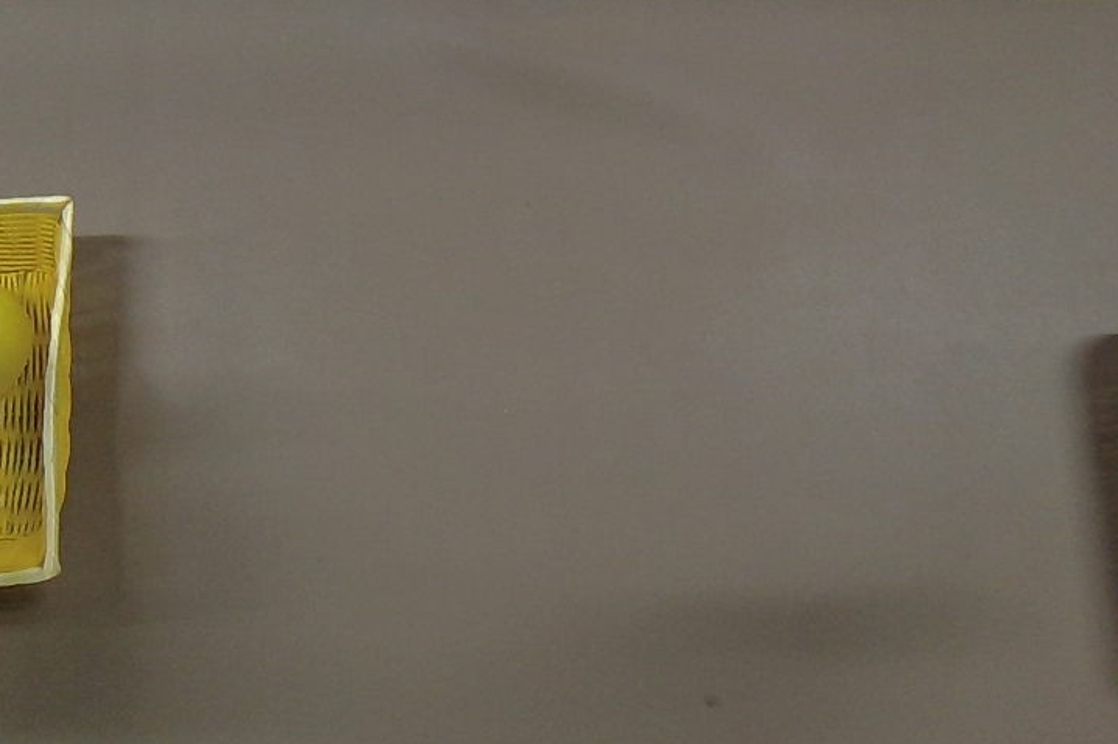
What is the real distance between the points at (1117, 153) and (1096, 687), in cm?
45.0
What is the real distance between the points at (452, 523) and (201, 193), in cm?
35.1
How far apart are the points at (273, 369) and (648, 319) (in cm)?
31.5
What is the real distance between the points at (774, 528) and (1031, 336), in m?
0.271
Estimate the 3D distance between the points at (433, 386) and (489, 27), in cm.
31.5
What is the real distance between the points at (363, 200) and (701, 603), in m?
0.436
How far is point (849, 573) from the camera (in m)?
0.864
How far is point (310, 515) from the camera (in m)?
0.861
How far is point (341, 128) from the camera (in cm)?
91.4
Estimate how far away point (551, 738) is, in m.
0.848
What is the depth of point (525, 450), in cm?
87.3
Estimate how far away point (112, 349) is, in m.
0.882
